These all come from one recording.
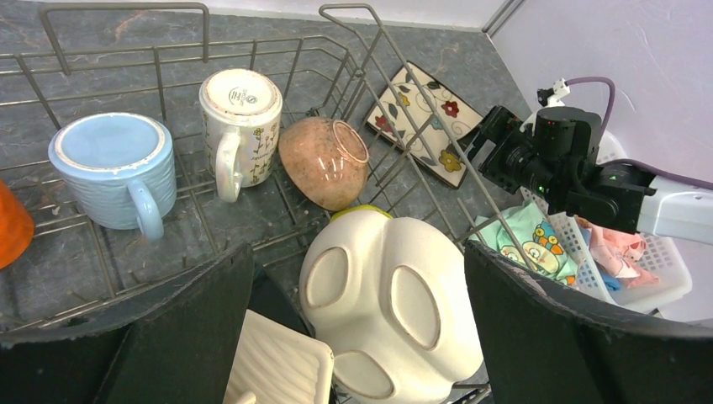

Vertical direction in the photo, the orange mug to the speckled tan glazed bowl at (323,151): up.
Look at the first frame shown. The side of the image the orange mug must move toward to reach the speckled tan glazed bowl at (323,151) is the right.
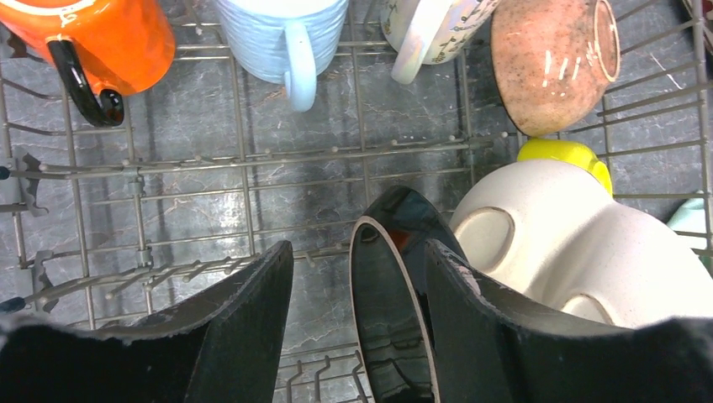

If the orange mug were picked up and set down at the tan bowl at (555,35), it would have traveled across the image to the right.
